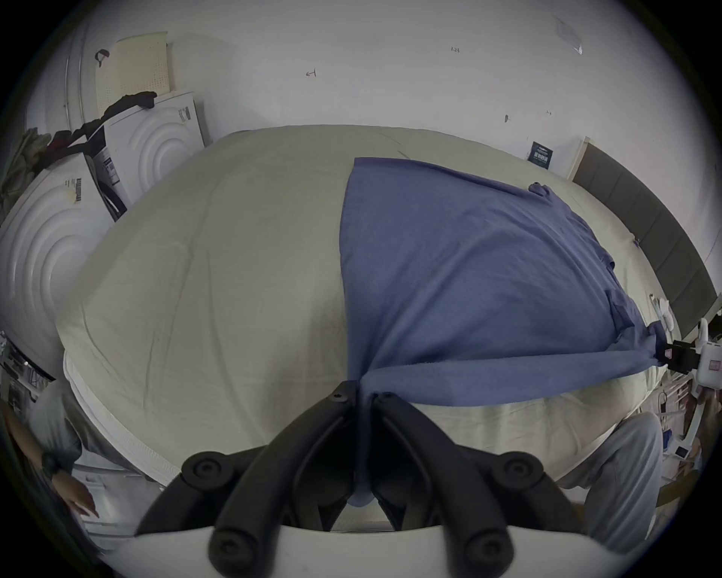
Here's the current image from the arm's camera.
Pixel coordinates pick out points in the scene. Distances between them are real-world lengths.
The vector from the point at x=415, y=283 to the point at x=381, y=102 has a length of 1.02 metres.
The straight-line distance between the point at x=497, y=428 and the point at x=525, y=393 is 0.04 metres.
The point at x=502, y=435 lies at roughly 0.13 metres from the camera.
The distance between the camera and the point at x=381, y=102 comes out to 0.74 metres.
